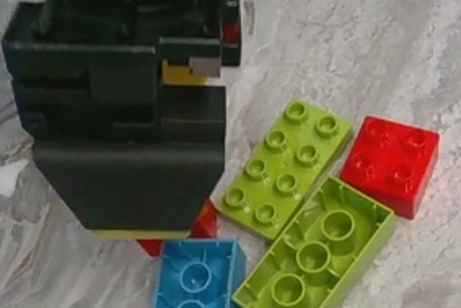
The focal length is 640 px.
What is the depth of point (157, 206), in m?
0.212
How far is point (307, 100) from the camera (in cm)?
30.0
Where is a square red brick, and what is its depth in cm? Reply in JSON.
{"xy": [390, 163], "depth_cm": 25.7}
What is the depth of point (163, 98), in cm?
19.6
